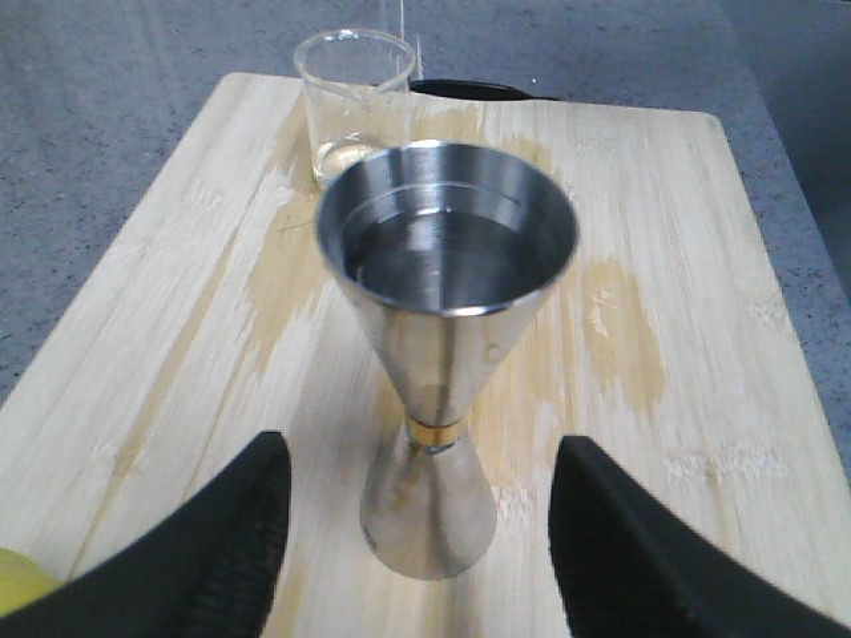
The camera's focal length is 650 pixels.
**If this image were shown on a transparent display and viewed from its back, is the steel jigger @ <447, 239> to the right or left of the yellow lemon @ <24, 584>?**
left

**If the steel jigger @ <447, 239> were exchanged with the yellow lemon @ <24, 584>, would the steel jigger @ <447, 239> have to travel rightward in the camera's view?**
no

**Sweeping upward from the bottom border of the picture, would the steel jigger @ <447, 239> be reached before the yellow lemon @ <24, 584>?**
no

